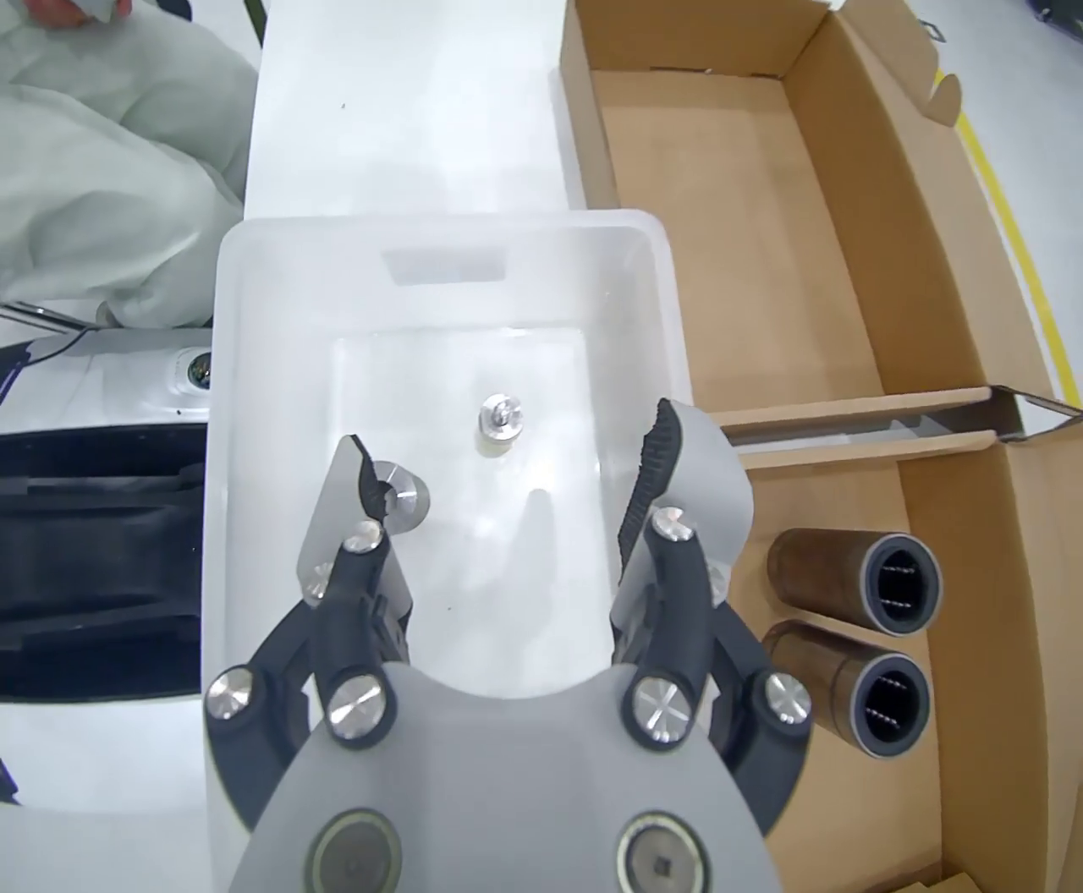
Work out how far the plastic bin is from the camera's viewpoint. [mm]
183
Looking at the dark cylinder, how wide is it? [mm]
48
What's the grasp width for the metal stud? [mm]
23
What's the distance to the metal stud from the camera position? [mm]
212
